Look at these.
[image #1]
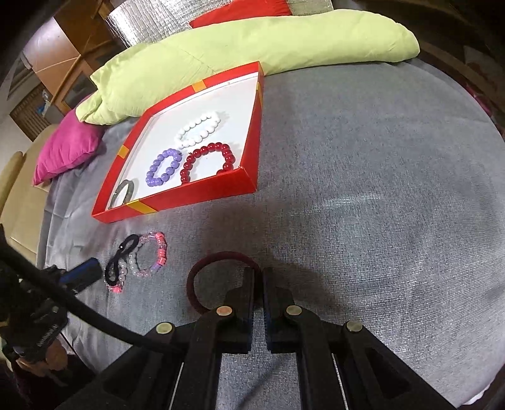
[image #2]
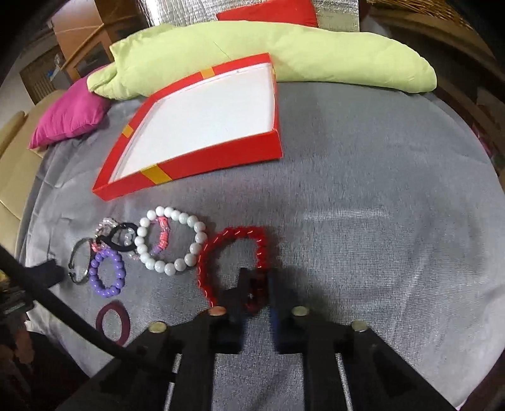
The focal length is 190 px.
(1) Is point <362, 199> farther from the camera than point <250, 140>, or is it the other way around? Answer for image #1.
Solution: point <250, 140>
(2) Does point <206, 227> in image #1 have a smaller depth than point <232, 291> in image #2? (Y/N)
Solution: N
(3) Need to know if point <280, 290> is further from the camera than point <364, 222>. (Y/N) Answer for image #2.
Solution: N
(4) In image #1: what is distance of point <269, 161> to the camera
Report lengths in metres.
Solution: 0.171m
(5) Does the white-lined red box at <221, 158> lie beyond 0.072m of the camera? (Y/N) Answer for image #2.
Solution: Y
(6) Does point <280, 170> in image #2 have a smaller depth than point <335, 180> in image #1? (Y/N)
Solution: N
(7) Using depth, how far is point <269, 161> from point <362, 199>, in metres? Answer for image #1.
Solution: 0.089m
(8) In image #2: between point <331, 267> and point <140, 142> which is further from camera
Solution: point <140, 142>
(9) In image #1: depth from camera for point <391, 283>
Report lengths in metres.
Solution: 0.095m
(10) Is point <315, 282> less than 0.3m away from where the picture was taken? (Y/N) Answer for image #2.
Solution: Y
